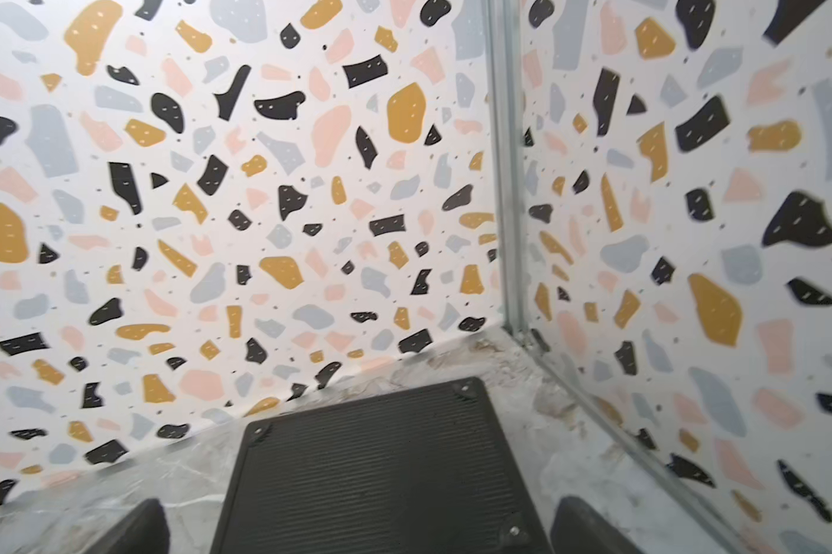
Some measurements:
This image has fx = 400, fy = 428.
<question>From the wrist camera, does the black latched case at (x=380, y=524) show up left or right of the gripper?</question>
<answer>Right.</answer>
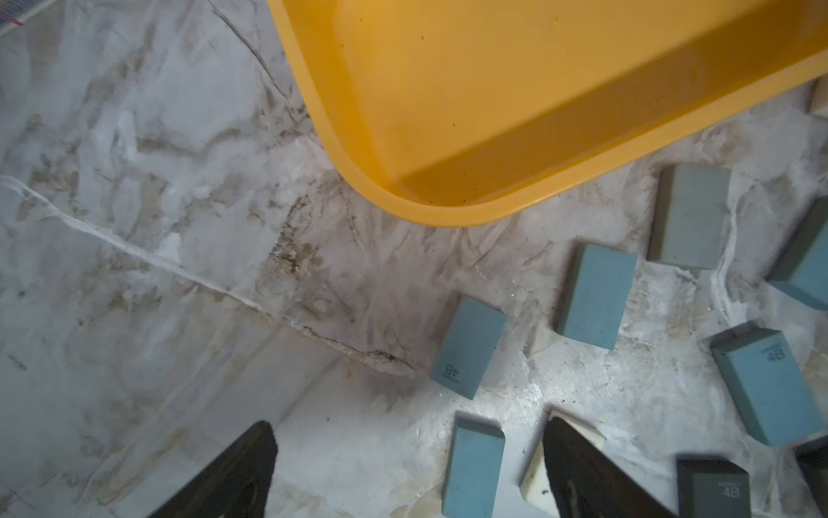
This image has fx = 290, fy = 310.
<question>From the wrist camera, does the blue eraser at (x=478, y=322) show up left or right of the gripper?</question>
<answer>Right.</answer>
